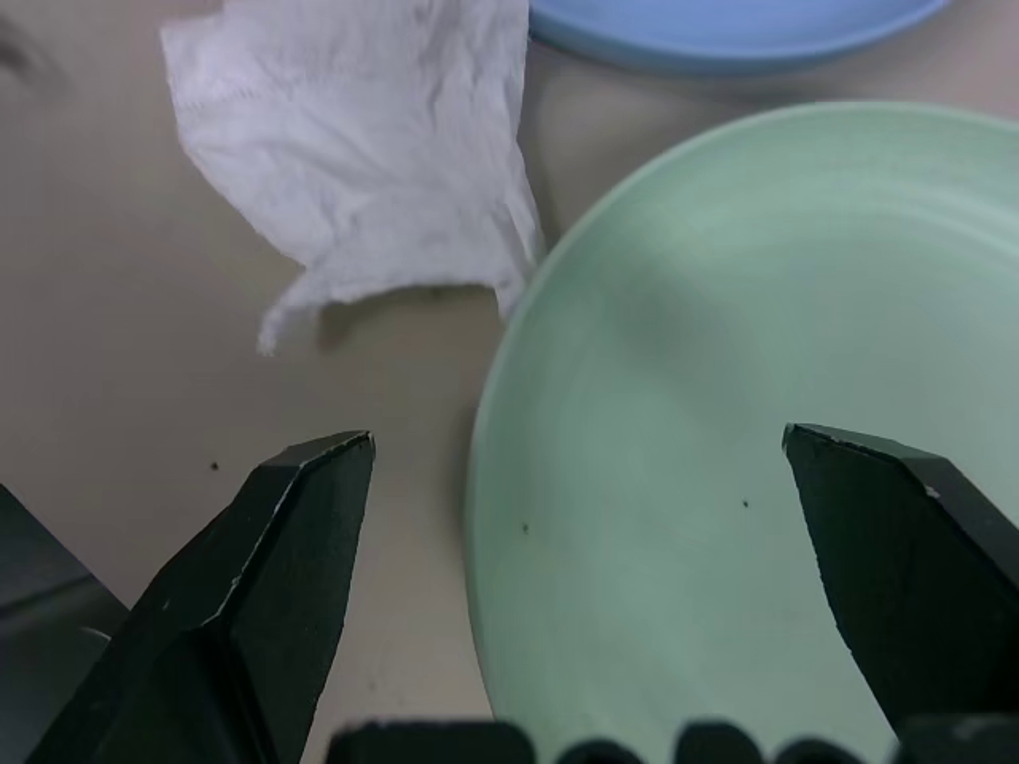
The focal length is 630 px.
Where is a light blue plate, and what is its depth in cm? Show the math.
Position in the image: (712, 27)
Edges: (538, 37), (886, 37)
Span in pixels = 886 - 538 = 348 px
Physical span ~ 9.1 cm
Distance from the camera = focal length * physical span / span in pixels = 630 * 9.1 / 348 = 16.5 cm
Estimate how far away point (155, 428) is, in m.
0.141
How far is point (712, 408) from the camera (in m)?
0.148
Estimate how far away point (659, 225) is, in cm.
15.4
